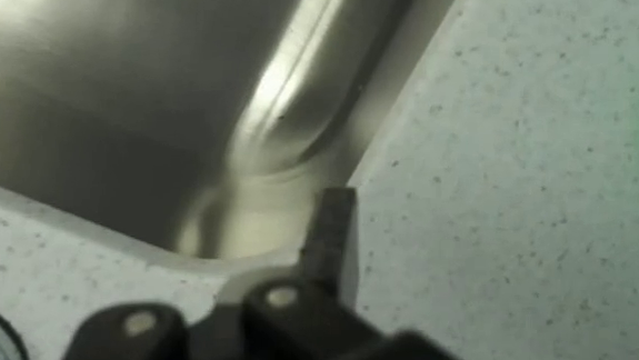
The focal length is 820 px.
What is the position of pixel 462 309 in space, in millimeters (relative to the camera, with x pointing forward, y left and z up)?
(279, -49, -44)

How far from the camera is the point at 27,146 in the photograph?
388 millimetres

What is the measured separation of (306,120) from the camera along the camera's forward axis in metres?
0.377

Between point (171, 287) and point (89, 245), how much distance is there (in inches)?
1.14

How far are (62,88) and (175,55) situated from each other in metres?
0.054

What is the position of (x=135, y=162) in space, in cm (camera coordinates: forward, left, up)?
(39.3, 8.5, 0.9)

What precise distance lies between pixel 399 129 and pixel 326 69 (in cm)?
13.2

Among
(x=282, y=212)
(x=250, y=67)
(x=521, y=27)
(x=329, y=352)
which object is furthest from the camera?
(x=250, y=67)

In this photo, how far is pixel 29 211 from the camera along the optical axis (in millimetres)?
268

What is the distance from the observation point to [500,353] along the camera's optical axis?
28.7cm

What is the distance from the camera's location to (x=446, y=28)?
233 mm

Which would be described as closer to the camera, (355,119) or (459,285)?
(459,285)

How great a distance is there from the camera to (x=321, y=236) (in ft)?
0.449

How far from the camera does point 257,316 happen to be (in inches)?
4.52

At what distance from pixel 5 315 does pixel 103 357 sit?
0.191 m

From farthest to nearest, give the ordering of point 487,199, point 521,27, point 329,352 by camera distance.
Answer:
point 487,199 → point 521,27 → point 329,352

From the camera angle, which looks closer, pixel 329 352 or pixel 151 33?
pixel 329 352

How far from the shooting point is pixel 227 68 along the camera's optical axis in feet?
1.279

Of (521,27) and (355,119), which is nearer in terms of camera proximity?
(521,27)

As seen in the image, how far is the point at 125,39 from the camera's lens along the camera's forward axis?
39.2 centimetres

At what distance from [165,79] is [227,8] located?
0.046 meters

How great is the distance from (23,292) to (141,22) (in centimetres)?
15.7

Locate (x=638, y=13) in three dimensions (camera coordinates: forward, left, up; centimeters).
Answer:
(22.8, -9.4, 4.9)
